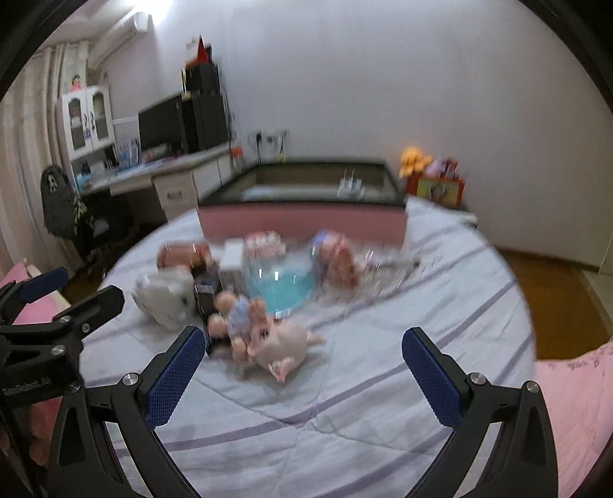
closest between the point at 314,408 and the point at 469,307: The point at 314,408.
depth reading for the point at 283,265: 24 cm.
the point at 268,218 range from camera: 28 cm.
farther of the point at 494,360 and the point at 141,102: The point at 141,102.
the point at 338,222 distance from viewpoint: 26 cm.
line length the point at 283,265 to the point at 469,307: 19 cm.
